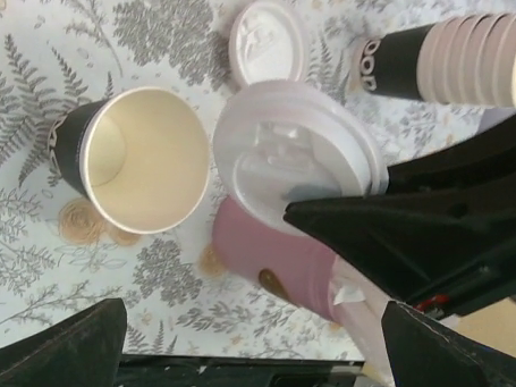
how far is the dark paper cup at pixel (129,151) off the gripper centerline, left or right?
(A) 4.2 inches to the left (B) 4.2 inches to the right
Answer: A
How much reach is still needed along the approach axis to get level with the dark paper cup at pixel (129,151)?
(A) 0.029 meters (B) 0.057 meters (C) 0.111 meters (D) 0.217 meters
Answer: D
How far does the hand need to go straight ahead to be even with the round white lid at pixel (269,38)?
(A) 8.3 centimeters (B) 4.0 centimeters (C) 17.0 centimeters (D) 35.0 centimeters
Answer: D
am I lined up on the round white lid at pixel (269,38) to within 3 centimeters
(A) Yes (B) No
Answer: B
